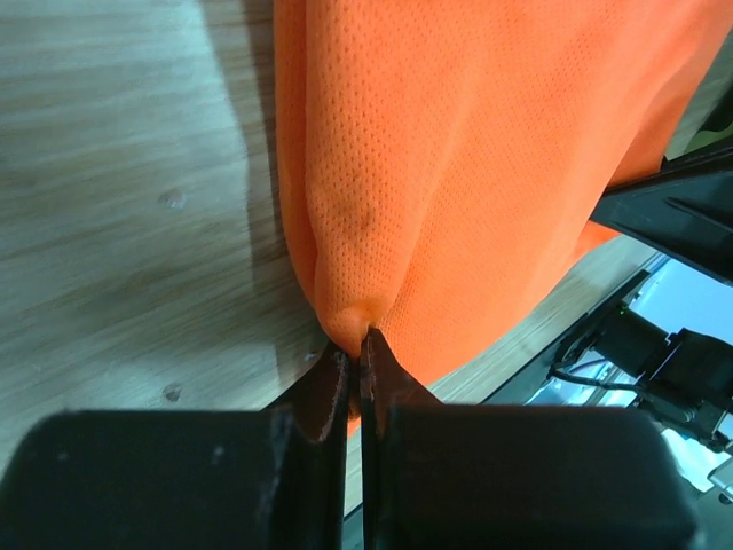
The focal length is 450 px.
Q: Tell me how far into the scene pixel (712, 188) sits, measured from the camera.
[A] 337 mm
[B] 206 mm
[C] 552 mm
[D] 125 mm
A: [B] 206 mm
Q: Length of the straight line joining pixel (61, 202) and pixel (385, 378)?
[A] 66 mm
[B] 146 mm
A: [A] 66 mm
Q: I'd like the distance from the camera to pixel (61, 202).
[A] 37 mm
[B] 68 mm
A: [B] 68 mm
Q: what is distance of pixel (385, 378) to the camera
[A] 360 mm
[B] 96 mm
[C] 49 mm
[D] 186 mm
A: [B] 96 mm
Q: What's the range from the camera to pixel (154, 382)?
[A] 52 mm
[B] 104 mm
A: [B] 104 mm
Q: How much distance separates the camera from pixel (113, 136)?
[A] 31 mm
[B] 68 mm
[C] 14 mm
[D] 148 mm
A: [B] 68 mm
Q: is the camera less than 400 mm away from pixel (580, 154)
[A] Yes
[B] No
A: [A] Yes
